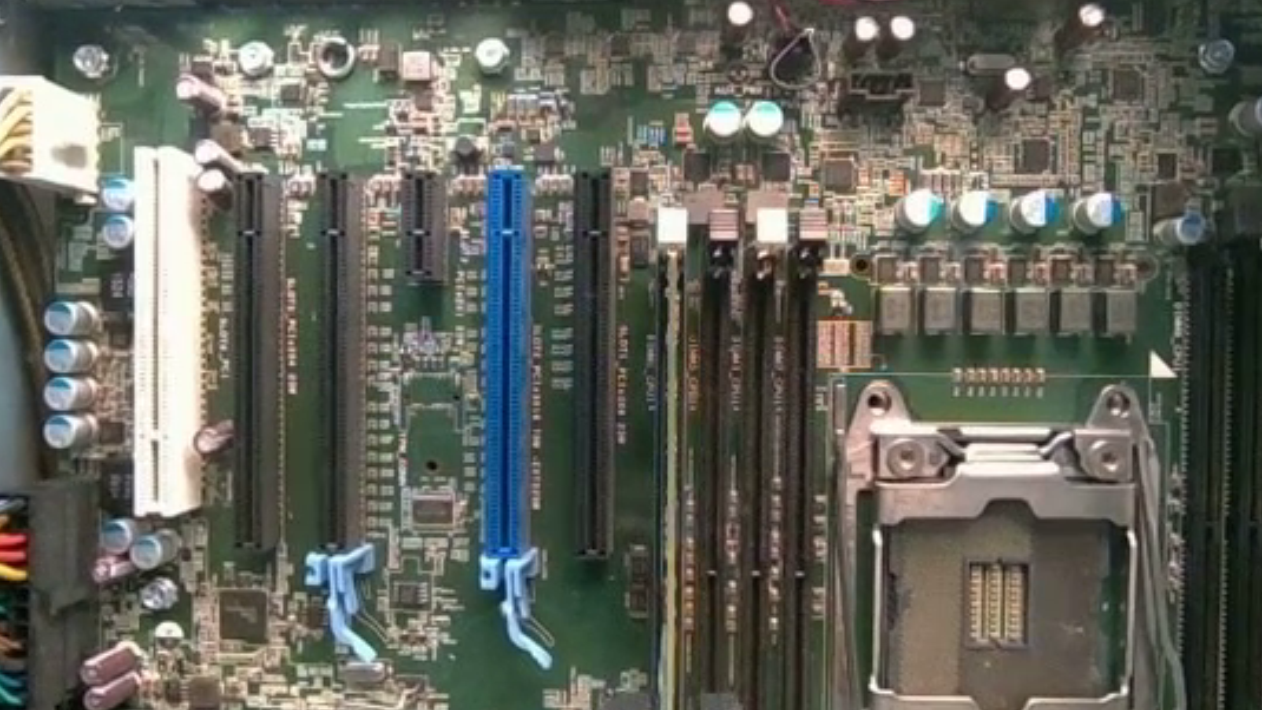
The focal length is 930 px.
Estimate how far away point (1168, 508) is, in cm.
21.9
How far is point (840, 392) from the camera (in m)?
0.219
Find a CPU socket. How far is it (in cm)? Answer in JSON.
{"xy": [998, 595], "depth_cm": 21.9}
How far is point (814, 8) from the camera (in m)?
0.219
